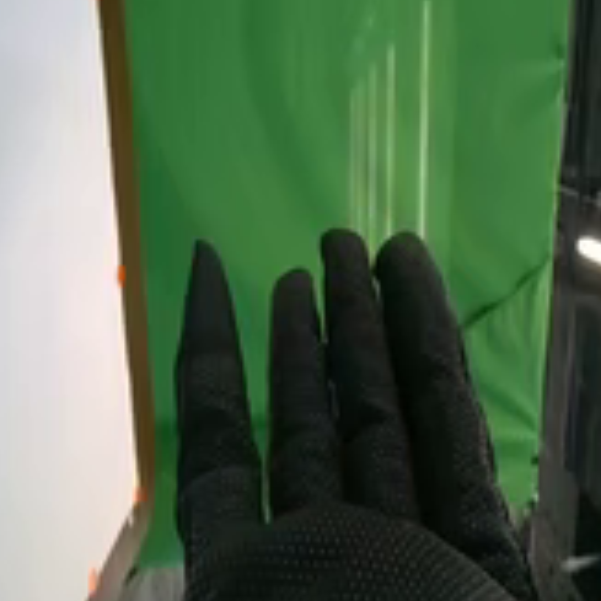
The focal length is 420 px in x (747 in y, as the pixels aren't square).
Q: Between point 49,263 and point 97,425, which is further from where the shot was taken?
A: Point 97,425.
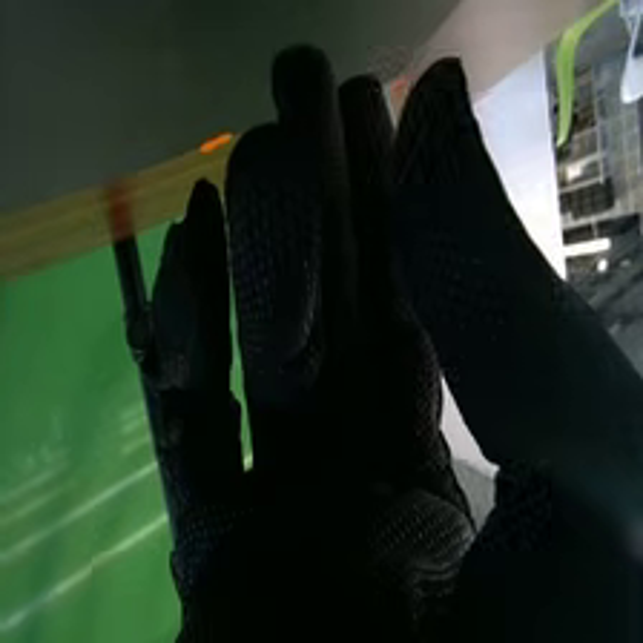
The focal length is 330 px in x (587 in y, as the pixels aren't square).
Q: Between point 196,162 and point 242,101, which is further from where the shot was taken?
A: Point 196,162.
